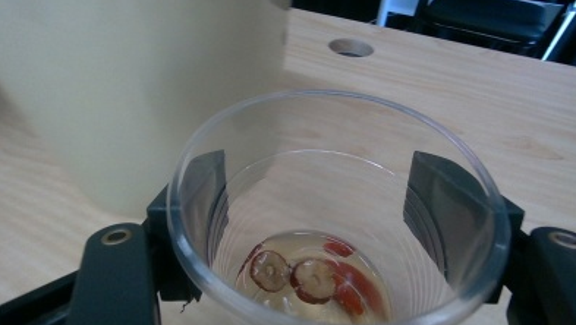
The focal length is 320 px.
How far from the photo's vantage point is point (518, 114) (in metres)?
0.27

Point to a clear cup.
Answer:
(334, 227)

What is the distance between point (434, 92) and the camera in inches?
11.22

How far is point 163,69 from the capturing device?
119mm

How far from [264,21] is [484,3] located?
1.35m

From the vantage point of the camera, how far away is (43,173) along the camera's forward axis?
191mm

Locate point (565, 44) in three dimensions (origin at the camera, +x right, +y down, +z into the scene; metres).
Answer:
(1.383, -0.590, 1.591)

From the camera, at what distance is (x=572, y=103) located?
11.21 inches

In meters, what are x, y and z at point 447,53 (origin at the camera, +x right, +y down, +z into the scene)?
(0.175, -0.120, 0.348)

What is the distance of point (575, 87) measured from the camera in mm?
306

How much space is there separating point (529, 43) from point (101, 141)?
4.034 ft

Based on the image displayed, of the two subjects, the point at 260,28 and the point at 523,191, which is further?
the point at 523,191

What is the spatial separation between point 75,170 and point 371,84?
0.779 ft

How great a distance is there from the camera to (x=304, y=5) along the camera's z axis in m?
2.06

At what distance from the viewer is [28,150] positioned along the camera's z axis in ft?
0.67

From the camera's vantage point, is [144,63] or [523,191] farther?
[523,191]

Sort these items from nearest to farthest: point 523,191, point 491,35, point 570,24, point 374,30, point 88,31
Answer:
point 88,31
point 523,191
point 374,30
point 491,35
point 570,24

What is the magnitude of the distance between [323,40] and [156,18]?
28.3 centimetres
